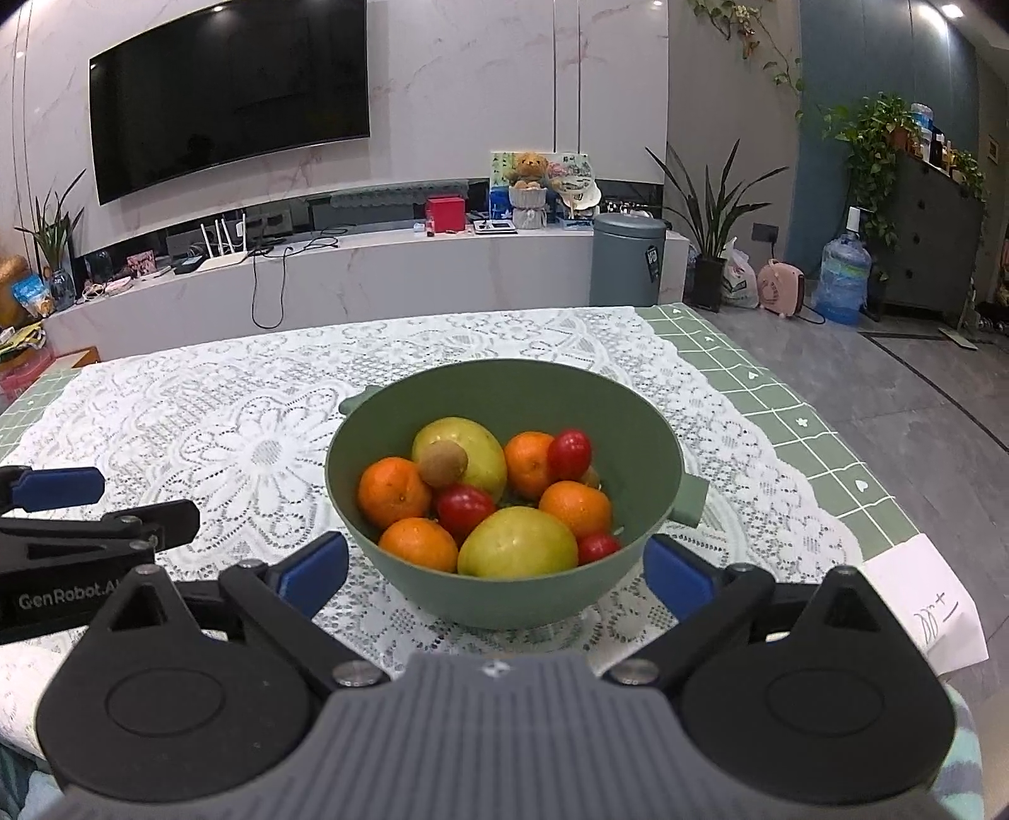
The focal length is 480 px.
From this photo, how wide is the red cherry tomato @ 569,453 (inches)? The red cherry tomato @ 569,453: about 1.1 inches.
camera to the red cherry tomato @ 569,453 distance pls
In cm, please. Its depth is about 29.2 centimeters.
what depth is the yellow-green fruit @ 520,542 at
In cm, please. It's roughly 22.7 centimeters from the lens.
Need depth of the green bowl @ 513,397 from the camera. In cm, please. Estimated at 34.2 centimeters.
